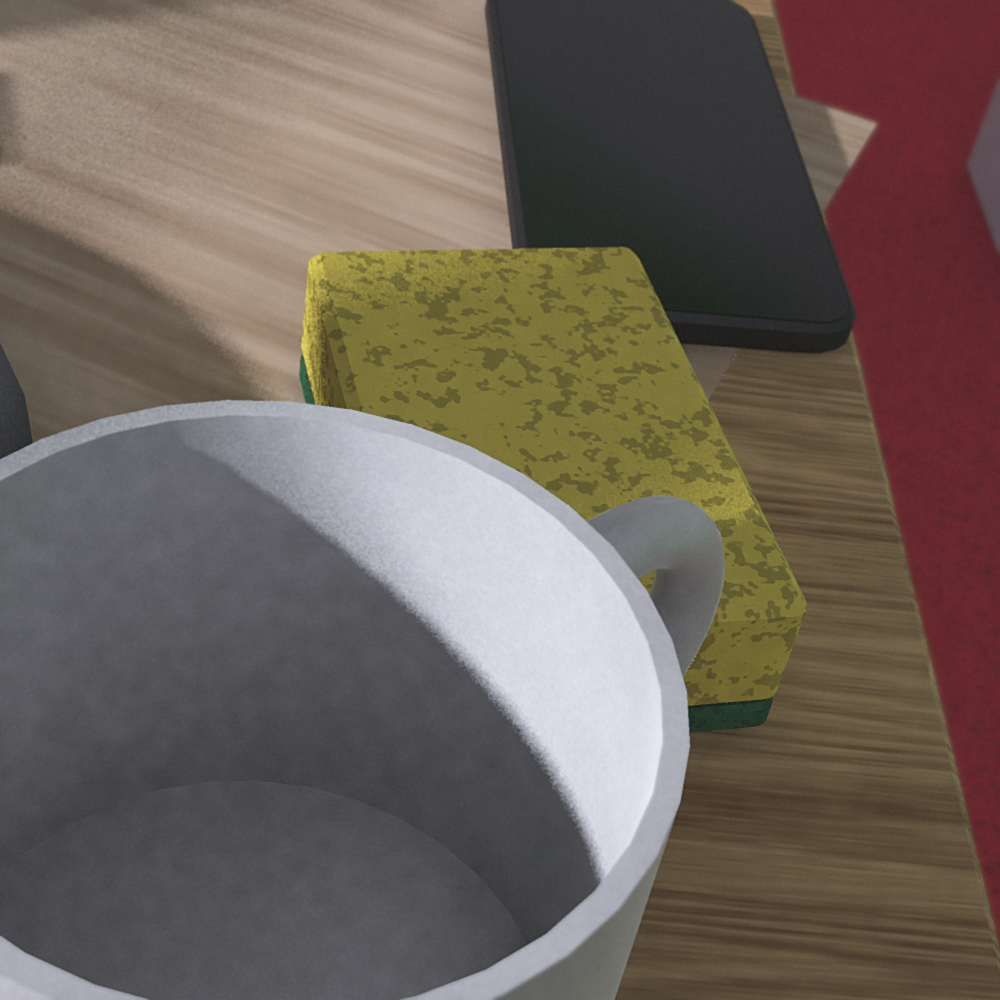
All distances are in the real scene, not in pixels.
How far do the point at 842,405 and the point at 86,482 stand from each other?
0.641ft

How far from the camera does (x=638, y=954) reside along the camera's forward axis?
26.6cm

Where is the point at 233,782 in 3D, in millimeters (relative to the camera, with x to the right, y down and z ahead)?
(-41, 43, 274)

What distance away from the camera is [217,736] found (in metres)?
0.267

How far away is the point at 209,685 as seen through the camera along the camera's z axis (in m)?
0.259

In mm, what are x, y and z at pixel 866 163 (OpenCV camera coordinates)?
(398, -365, 1954)

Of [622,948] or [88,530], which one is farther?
[88,530]

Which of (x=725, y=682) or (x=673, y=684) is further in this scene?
(x=725, y=682)

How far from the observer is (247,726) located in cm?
26.6

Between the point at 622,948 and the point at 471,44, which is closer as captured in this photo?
the point at 622,948

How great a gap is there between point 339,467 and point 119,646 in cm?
4.2

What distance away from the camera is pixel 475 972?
255 millimetres

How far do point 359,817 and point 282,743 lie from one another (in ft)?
0.054

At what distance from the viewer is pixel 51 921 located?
251mm

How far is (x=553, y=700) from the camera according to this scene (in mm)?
234

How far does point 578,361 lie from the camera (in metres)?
0.322

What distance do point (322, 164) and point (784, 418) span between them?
125mm

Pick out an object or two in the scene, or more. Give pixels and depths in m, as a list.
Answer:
- phone [667, 163]: 0.420 m
